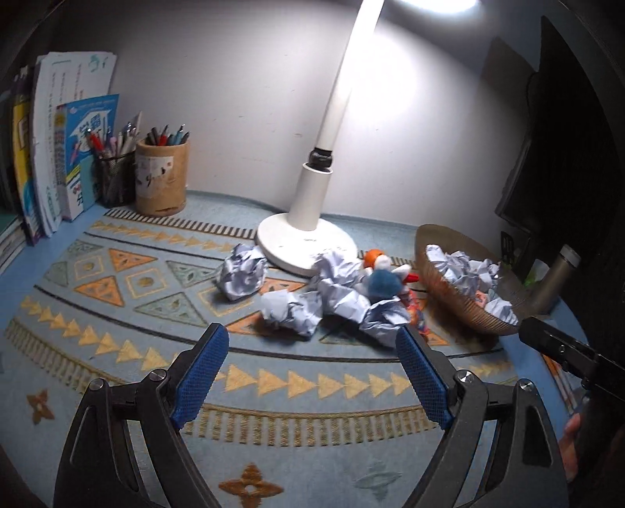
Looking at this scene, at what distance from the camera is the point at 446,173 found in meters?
0.415

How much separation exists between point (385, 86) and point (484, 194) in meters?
0.338

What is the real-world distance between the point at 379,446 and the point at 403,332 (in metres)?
0.137

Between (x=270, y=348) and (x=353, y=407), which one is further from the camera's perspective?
(x=270, y=348)

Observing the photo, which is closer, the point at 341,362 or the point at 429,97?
the point at 341,362

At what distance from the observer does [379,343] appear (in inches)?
10.10

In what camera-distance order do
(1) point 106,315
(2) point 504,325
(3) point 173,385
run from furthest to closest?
1. (2) point 504,325
2. (1) point 106,315
3. (3) point 173,385

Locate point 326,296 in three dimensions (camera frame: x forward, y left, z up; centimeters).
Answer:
(24.0, -1.7, -3.5)

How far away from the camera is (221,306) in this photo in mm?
243

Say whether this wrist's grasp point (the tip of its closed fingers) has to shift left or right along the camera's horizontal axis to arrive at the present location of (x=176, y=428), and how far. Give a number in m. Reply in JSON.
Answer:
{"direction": "left", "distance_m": 0.040}

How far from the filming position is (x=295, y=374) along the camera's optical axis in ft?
0.665

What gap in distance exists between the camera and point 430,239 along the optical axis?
16.56 inches

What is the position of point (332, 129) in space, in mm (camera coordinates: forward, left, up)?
(304, -32, 186)

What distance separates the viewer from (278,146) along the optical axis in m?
0.380

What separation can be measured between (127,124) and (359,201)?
495mm

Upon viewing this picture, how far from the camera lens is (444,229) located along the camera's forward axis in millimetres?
434

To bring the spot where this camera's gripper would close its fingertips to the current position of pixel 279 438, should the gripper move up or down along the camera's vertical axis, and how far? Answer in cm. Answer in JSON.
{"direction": "down", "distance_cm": 10.4}

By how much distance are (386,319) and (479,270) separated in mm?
235

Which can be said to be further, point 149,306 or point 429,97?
point 429,97

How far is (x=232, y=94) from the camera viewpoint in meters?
0.318

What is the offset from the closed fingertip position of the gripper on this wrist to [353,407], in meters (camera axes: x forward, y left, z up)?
(0.055, -0.040, -0.097)

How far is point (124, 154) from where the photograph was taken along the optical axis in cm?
29.6

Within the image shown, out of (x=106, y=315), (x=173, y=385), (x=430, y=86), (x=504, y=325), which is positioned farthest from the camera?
(x=430, y=86)

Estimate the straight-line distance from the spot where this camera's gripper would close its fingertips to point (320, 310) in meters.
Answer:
0.114

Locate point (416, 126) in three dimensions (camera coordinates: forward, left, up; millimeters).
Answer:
(361, -196, 248)

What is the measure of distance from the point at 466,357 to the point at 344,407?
0.203m

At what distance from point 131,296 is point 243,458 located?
201mm
